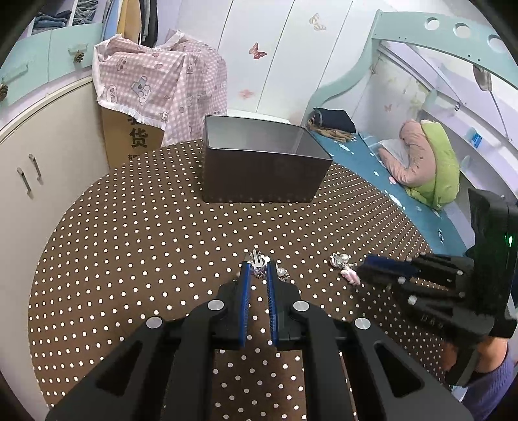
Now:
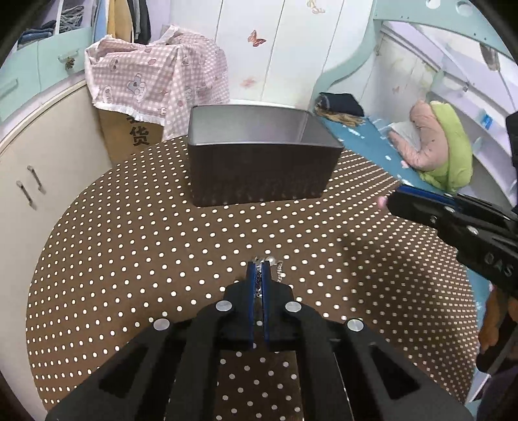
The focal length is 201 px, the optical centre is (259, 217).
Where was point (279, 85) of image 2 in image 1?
[275, 98]
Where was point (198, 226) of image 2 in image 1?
[208, 219]
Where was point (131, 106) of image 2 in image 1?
[134, 107]
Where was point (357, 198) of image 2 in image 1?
[343, 205]
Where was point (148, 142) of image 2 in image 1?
[146, 144]
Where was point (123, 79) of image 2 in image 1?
[129, 80]
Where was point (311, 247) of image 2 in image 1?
[302, 241]
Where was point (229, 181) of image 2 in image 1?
[236, 182]
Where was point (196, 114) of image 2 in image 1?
[210, 122]
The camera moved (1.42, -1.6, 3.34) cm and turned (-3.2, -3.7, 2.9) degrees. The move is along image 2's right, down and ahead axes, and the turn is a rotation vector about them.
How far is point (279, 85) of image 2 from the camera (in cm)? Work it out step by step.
Match in image 1: (275, 98)
Lens distortion: too large to triangulate
Depth ≈ 127.2 cm
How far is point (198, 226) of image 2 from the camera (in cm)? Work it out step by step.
Match in image 1: (208, 219)
Lens distortion: small
Without the rotation = (208, 219) rotated by (3.2, 3.7, -2.9) degrees = (221, 210)
Parallax in x = 221 - 198 = 23 px
Pixels from centre = 221 - 259 = -38 px
Depth = (focal length × move right - pixels from centre × move ahead) / parallax = (201 × 1.42 - (-38) × 3.34) / 23 = (285.42 - (-126.92)) / 23 = 412.34 / 23 = 17.9 cm
